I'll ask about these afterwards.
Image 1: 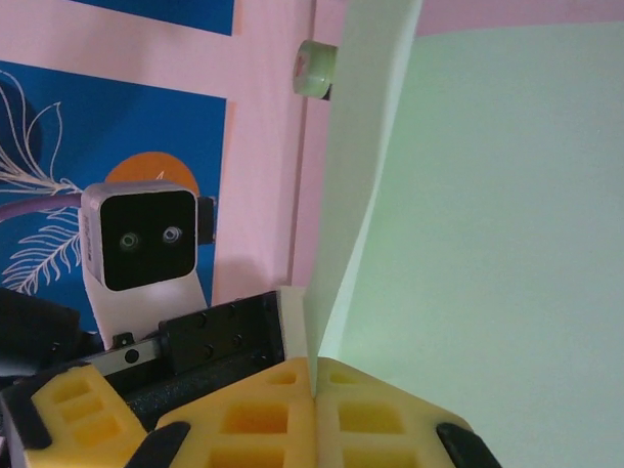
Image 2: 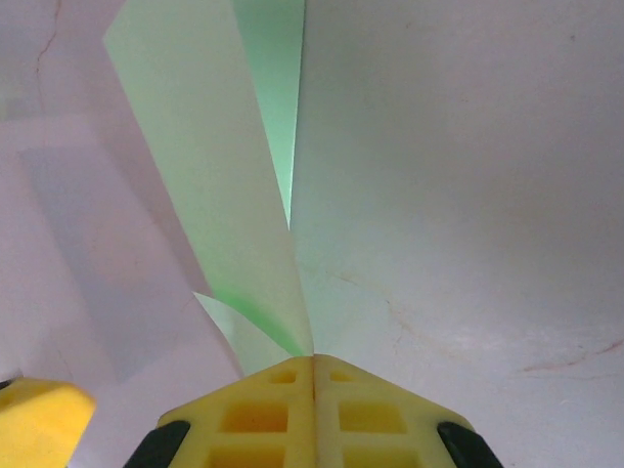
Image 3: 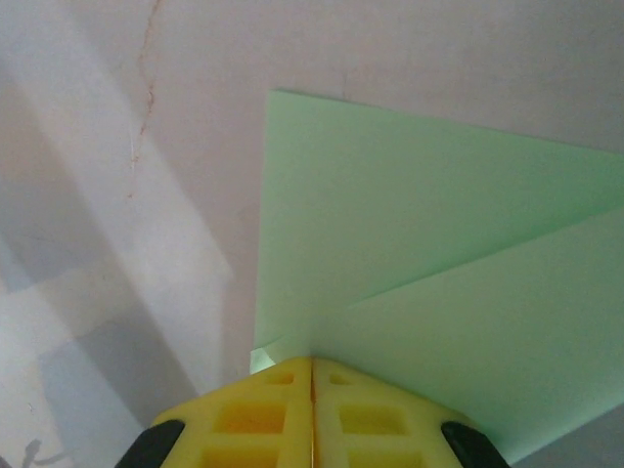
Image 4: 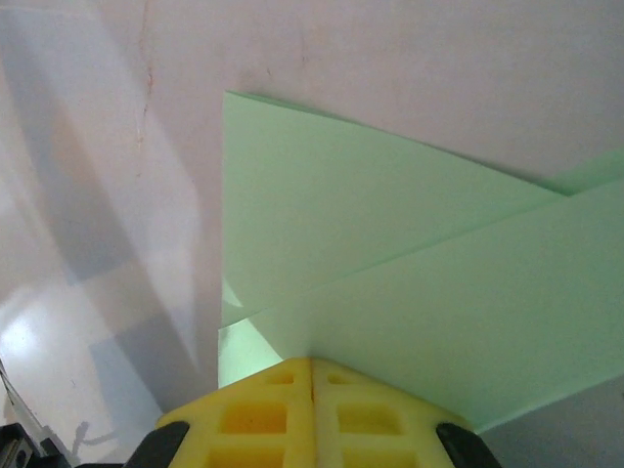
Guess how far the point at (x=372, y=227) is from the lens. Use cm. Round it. 7 centimetres.
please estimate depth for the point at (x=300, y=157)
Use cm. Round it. 8 centimetres.
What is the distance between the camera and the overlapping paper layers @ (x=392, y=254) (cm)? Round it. 7 centimetres.
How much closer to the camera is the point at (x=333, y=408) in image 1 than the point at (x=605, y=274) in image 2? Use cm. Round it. 3 centimetres.
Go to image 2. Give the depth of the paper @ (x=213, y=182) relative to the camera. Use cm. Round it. 17 centimetres.
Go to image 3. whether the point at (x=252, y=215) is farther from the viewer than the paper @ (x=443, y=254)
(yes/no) Yes.
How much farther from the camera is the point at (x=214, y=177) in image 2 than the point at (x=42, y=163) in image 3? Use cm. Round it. 3 centimetres.
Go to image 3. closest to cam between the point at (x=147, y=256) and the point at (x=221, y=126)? The point at (x=221, y=126).
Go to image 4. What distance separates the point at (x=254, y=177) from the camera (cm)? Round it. 9 centimetres.
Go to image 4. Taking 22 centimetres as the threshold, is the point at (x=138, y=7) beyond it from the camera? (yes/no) No.
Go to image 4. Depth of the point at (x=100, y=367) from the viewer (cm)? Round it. 22 centimetres.
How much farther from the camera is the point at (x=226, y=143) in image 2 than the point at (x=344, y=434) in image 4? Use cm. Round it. 10 centimetres.
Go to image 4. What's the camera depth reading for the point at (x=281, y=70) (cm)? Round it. 7 centimetres.
